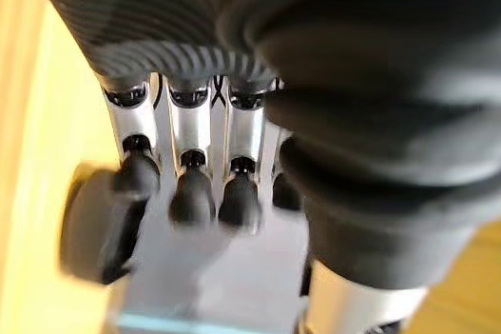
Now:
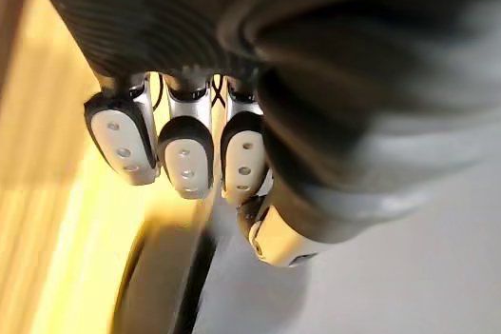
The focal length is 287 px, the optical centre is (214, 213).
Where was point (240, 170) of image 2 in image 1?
moved
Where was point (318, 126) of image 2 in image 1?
on the gripper
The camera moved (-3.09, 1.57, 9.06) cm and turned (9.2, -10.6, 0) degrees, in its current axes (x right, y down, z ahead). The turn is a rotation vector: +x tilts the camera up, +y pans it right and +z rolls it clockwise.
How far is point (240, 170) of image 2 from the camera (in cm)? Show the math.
Match in image 1: it moved, so can't triangulate
Depth ≈ 10.4 cm
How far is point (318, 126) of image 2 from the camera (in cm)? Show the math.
Match in image 1: it moves with the camera, so can't triangulate
Depth ≈ 5.0 cm
